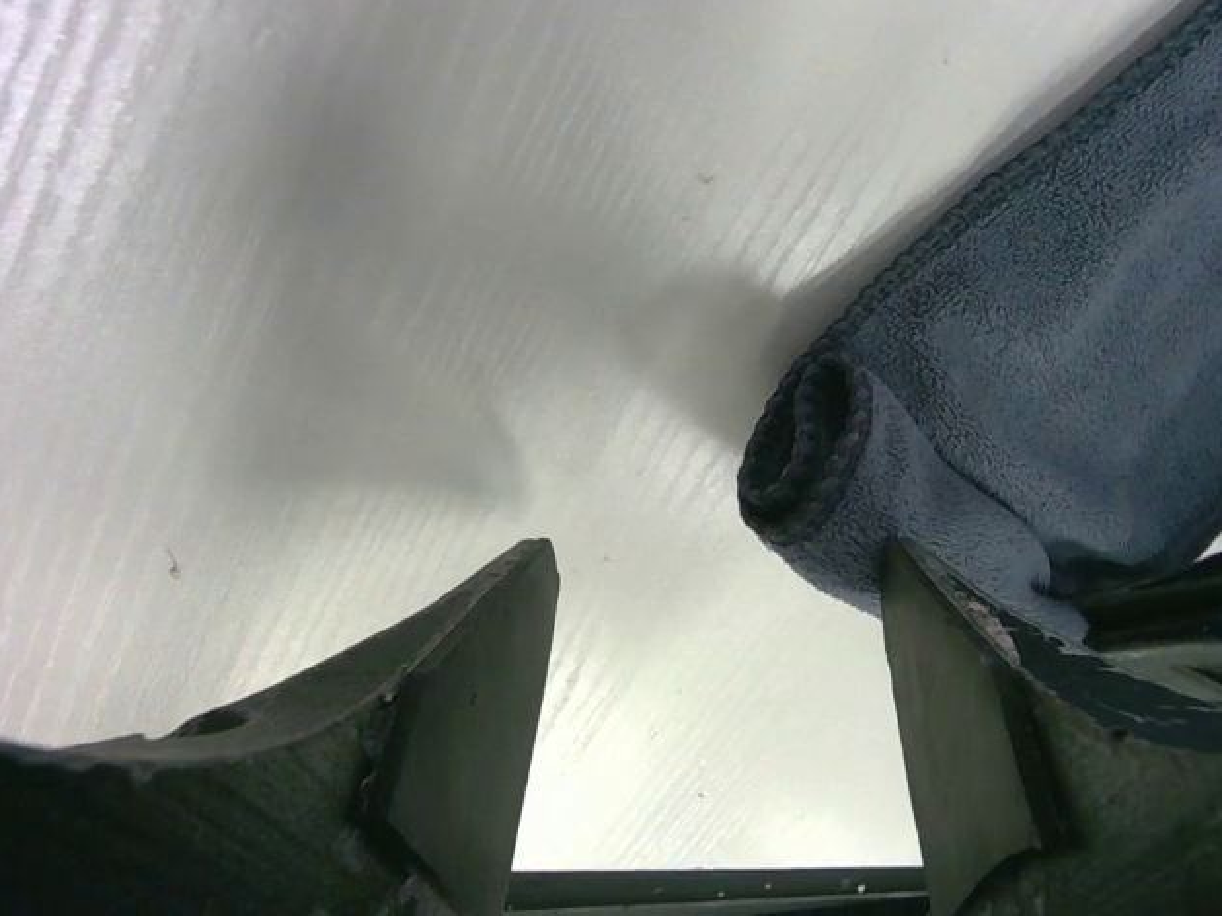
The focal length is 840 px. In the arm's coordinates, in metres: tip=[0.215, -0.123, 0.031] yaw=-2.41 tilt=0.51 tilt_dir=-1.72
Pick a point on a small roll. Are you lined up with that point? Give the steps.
Small roll: at (800, 441)
Where the gripper would land: (662, 477)
Offset right in the image ~ 0.020 m
Offset up in the image ~ 0.014 m
Image right, in the arm's axes = (cos(yaw), sin(yaw)) = (cos(-2.41), sin(-2.41)) = (-0.744, -0.668)
Image up, in the arm's axes = (-sin(yaw), cos(yaw)) = (0.668, -0.744)
Move = offset right * image right + offset up * image up = 0.020 * (-0.744, -0.668) + 0.014 * (0.668, -0.744) = (-0.006, -0.024) m
New position = tip + move = (0.215, -0.123) + (-0.006, -0.024) = (0.209, -0.147) m
Length of the move = sqrt((-0.006)**2 + (-0.024)**2) = 0.025 m
Lined up (within 0.02 m)? 0.025 >= 0.02, so no
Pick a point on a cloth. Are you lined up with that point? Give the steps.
Cloth: at (1174, 332)
Where the gripper would land: (662, 477)
Offset right in the image ~ 0.125 m
Offset up in the image ~ 0.013 m
Image right, in the arm's axes = (cos(yaw), sin(yaw)) = (cos(-2.41), sin(-2.41)) = (-0.744, -0.668)
Image up, in the arm's axes = (-sin(yaw), cos(yaw)) = (0.668, -0.744)
Move = offset right * image right + offset up * image up = 0.125 * (-0.744, -0.668) + 0.013 * (0.668, -0.744) = (-0.084, -0.093) m
New position = tip + move = (0.215, -0.123) + (-0.084, -0.093) = (0.131, -0.216) m
Length of the move = sqrt((-0.084)**2 + (-0.093)**2) = 0.125 m
Lined up (within 0.02 m)? 0.125 >= 0.02, so no
